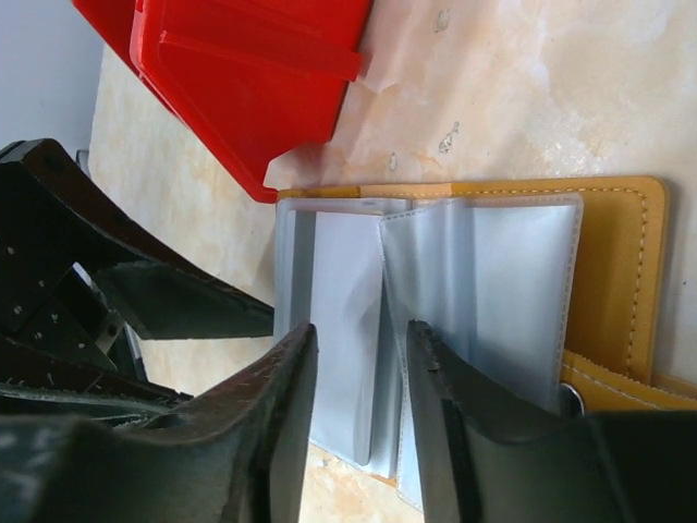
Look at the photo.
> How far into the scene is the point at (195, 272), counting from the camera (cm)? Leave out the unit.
20
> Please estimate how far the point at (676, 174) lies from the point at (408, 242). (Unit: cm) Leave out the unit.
7
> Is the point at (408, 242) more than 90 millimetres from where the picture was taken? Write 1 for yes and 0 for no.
1
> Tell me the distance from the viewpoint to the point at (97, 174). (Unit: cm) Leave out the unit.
56
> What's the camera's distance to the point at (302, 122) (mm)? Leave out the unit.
179
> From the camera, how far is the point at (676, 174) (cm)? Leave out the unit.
10
